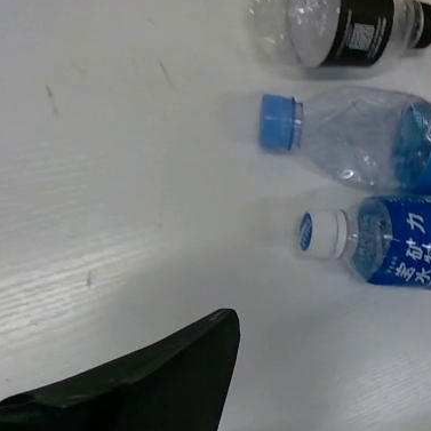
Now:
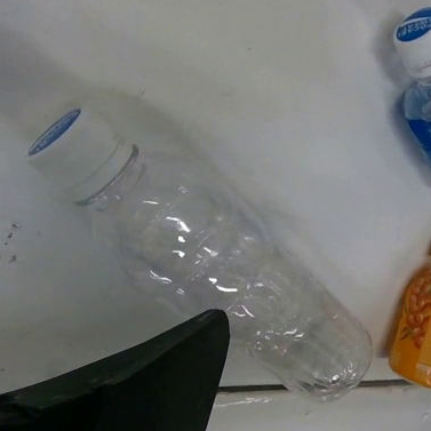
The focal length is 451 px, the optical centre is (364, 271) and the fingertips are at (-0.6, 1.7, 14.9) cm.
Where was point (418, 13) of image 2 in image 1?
[301, 223]
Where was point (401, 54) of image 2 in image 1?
[315, 255]
